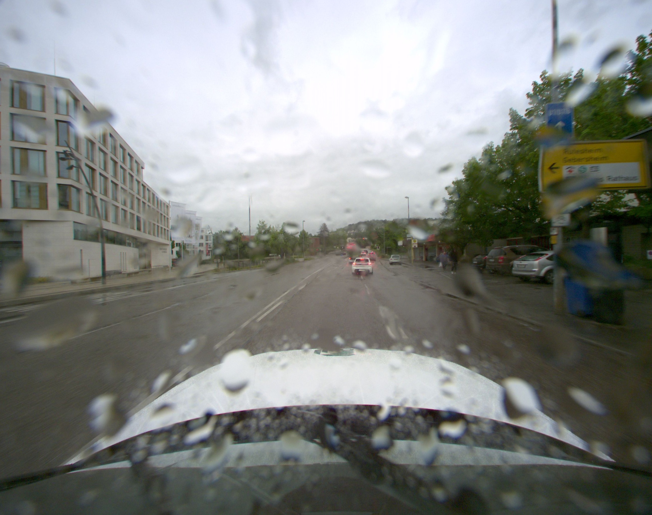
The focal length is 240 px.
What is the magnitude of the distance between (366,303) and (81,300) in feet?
35.3

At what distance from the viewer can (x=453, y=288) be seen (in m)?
11.2

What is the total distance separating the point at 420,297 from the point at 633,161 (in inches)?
247

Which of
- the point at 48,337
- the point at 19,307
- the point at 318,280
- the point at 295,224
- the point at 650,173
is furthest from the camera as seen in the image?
the point at 295,224

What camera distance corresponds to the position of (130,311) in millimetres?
7200

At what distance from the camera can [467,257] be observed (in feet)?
98.2

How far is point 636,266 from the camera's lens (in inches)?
455

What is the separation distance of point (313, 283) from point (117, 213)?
38.6 meters

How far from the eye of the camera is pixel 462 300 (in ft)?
27.9

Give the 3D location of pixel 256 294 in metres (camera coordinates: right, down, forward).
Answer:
(-3.04, 1.55, 10.09)

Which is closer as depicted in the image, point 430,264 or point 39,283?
point 39,283

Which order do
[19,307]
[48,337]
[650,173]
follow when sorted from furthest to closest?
[19,307]
[650,173]
[48,337]

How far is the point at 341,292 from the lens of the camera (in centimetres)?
1030

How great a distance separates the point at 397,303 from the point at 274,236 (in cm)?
3371

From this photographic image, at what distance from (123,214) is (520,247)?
165 feet

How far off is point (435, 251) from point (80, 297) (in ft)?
132

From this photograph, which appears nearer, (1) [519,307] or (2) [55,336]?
(2) [55,336]

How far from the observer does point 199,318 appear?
6176mm

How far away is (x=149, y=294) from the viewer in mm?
10982

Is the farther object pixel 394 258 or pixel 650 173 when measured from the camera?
pixel 394 258

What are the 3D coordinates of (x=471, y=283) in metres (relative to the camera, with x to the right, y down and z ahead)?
(7.11, 1.37, 12.30)

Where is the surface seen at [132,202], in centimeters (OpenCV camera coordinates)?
(-3429, -908, 4214)

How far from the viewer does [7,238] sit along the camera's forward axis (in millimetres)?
24537
